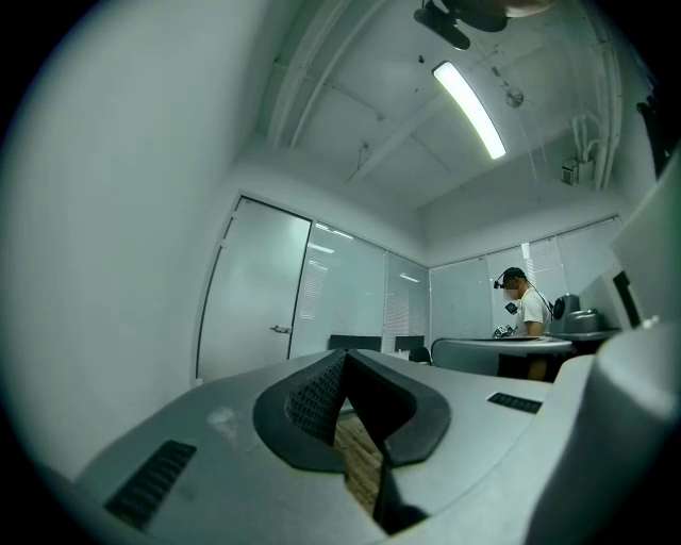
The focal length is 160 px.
Operator: depth of the small lever handle at <282, 329>
I need it in m. Just the number.
Robot: 1.55
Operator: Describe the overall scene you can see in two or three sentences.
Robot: This is a wide-angle view of a white-walled room with a closed door, frosted or whitish panels along the walls, and a high ceiling with exposed pipes. A person in a dark cap and a light T-shirt stands on the right behind a table-like surface. In the foreground is a large pale surface with a black-rimmed opening through which a wood-look surface shows.
Operator: need distance the small lever handle at <282, 329> to the surface at <365, 218>
I need it in m. Just the number.
Robot: 1.94
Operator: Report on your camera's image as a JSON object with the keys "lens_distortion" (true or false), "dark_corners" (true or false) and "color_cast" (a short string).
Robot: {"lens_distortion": true, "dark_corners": true, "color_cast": "greenish"}
